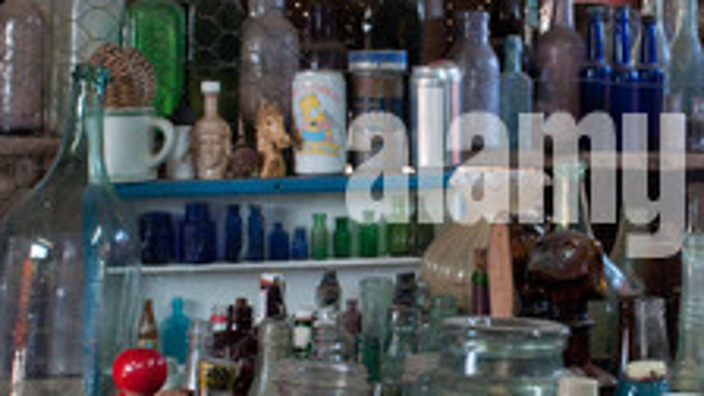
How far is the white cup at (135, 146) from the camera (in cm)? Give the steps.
Opposite edges: (138, 109), (138, 182)
True size ≈ 11.3 cm
Size in pixels = 182 − 109 = 73 px
Focal length ≈ 1410 px
Distance = focal length × true size / size in pixels = 1410 × 11.3 / 73 = 218.3 cm
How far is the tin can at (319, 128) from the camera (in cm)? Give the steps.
Opposite edges: (319, 69), (319, 175)
True size ≈ 17.3 cm
Size in pixels = 175 − 69 = 106 px
Distance = focal length × true size / size in pixels = 1410 × 17.3 / 106 = 230.1 cm
